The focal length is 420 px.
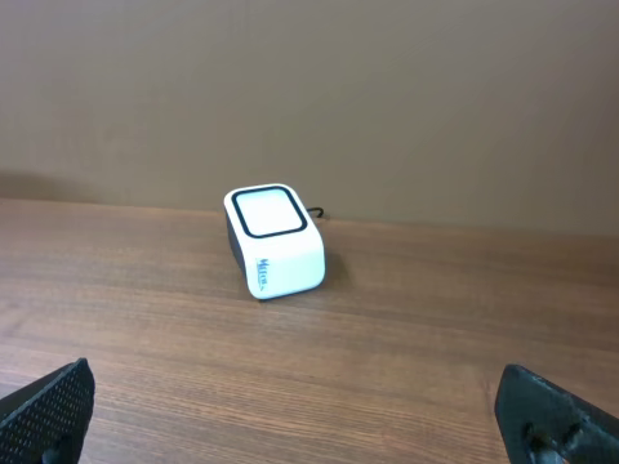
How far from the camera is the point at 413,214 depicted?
0.614m

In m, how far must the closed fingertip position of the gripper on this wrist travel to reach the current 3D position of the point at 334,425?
0.238

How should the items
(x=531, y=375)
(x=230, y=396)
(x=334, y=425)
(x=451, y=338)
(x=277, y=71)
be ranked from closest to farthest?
(x=531, y=375) → (x=334, y=425) → (x=230, y=396) → (x=451, y=338) → (x=277, y=71)

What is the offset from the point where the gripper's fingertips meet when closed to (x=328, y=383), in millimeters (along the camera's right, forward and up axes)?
(19, 247, -89)

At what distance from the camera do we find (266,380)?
1.131 ft

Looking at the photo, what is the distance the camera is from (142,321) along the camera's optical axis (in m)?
0.415

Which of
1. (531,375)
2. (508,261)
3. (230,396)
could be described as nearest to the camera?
(531,375)

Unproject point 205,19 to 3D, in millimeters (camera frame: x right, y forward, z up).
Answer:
(-137, 543, 280)

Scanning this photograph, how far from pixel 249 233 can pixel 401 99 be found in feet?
0.891

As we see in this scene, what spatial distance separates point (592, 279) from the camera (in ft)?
1.588

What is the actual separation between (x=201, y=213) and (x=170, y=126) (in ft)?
0.459

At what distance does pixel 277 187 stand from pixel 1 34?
493 mm

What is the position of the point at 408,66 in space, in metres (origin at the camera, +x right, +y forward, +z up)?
(0.123, 0.526, 0.208)

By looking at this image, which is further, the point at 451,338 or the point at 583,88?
the point at 583,88

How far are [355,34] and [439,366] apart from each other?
0.398 metres

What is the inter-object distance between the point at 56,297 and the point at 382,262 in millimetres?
380

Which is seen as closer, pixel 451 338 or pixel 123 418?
pixel 123 418

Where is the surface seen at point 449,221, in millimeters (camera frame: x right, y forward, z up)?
(201, 609, 16)

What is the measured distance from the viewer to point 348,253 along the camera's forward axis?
1.784 ft

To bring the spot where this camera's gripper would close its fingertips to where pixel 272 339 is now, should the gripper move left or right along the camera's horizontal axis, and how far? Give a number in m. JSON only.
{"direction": "left", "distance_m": 0.031}

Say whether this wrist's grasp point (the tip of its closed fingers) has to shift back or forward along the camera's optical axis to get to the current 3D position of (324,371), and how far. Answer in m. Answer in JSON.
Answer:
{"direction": "forward", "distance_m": 0.259}

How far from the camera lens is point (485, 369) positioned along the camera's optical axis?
0.358 m

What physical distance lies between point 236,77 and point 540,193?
0.441 m

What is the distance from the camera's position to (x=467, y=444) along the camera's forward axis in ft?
0.962

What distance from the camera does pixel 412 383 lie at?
0.343 metres

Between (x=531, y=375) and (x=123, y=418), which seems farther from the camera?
(x=123, y=418)

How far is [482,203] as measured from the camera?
58.8 centimetres
